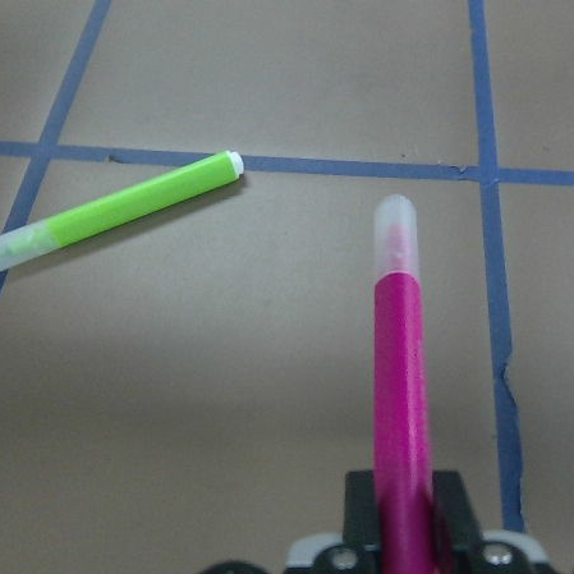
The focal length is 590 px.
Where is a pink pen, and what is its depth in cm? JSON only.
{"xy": [403, 485], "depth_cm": 15.2}
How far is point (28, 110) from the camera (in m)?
0.335
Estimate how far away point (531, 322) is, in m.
0.277
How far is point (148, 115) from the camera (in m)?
0.335
